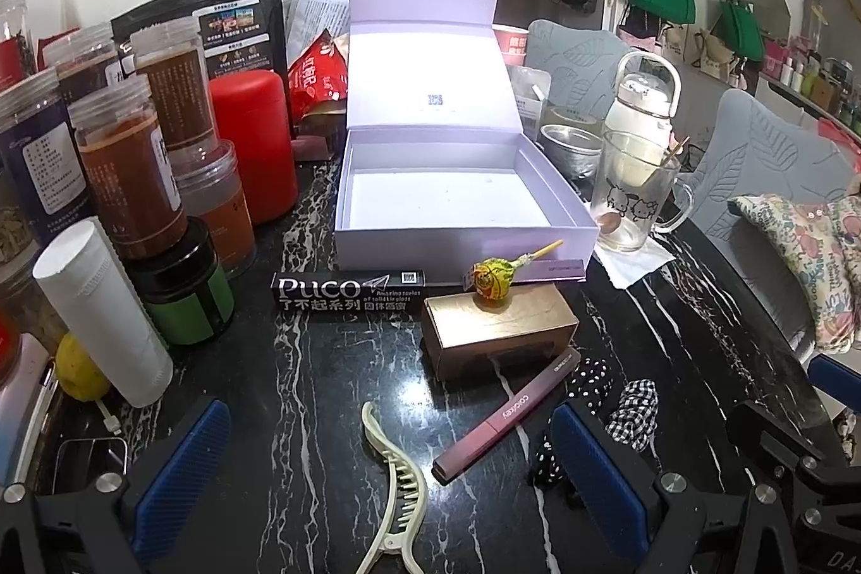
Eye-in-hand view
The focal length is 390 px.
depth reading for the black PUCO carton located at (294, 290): 28.9 centimeters.
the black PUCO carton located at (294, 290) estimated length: 11.7 centimeters.
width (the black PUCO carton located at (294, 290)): 3.1 centimeters.
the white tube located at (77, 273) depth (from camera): 16.0 centimeters.
